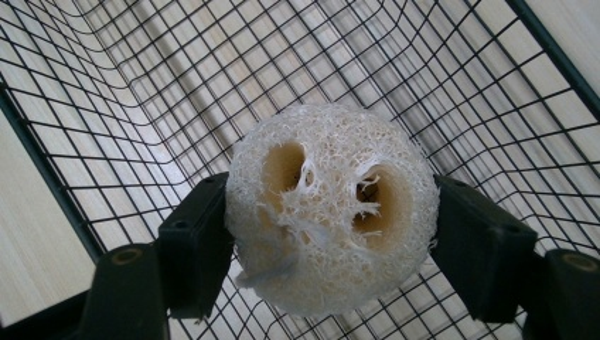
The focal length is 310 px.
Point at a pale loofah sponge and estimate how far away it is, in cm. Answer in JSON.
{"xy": [331, 190], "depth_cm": 7.8}
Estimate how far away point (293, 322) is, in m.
0.167
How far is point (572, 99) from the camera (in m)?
0.154
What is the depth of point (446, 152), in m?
0.160
